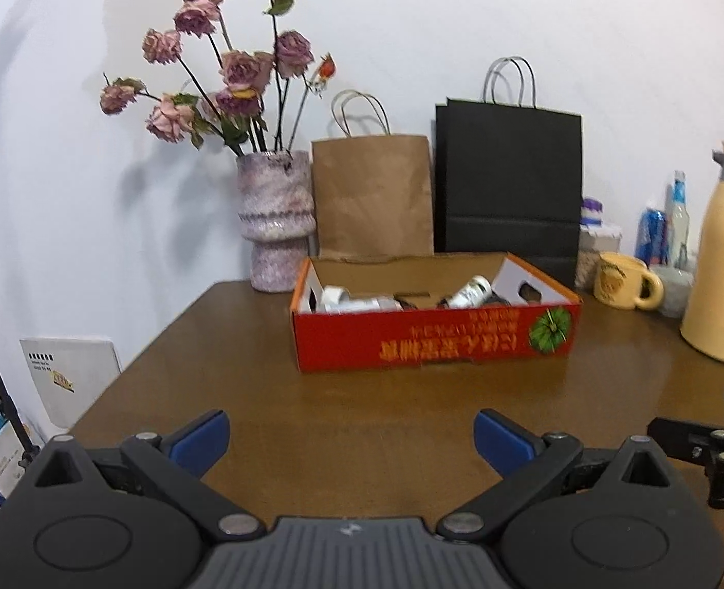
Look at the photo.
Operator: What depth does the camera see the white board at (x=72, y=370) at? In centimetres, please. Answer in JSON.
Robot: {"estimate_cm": 85.5}
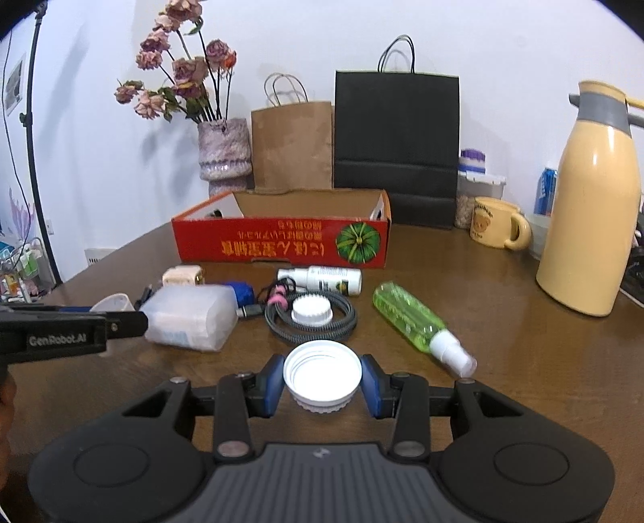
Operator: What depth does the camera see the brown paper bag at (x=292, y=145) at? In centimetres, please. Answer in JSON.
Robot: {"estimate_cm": 62.6}
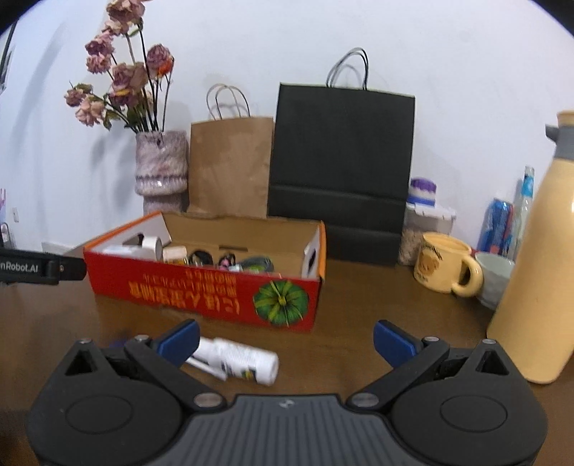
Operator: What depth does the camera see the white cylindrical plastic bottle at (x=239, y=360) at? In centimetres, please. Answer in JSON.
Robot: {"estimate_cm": 21.6}
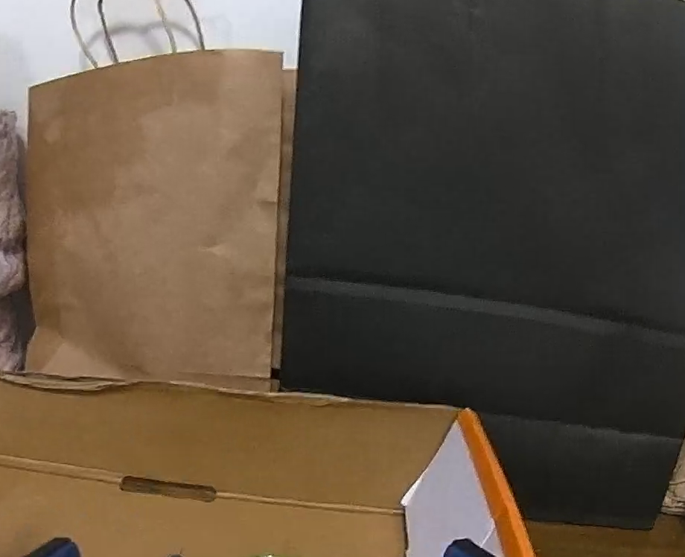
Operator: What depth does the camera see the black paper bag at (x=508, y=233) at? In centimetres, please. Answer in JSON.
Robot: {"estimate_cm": 28.5}
